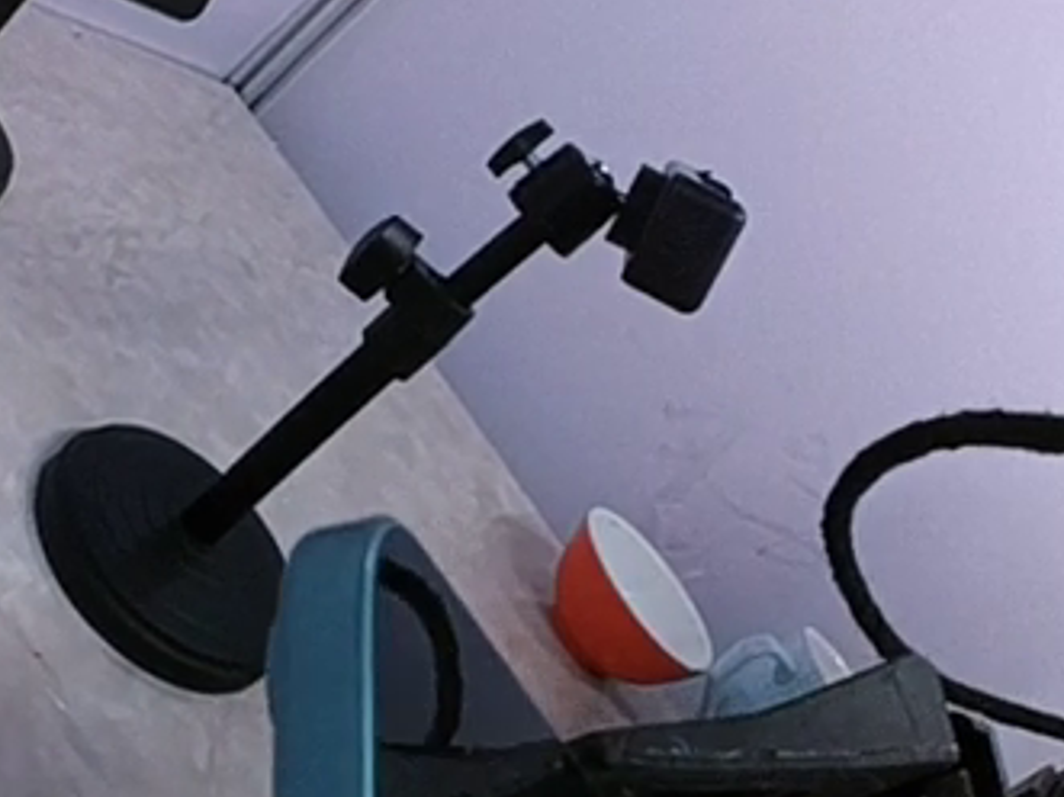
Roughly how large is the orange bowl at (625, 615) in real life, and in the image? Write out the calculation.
Actual size ≈ 9.7 cm
Edges: (570, 543), (672, 679)
Size in the image = √((672 - 570)² + (679 - 543)²) = 170 px
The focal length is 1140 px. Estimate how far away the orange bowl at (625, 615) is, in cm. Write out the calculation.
Depth = focal length × actual size / size in the image = 1140 × 9.7 / 170 = 65.0 cm
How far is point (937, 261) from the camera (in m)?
0.718
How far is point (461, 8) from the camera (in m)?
0.847
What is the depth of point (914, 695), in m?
0.187
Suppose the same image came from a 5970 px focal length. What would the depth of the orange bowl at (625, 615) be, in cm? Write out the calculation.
Depth = focal length × actual size / size in the image = 5970 × 9.7 / 170 = 340.6 cm
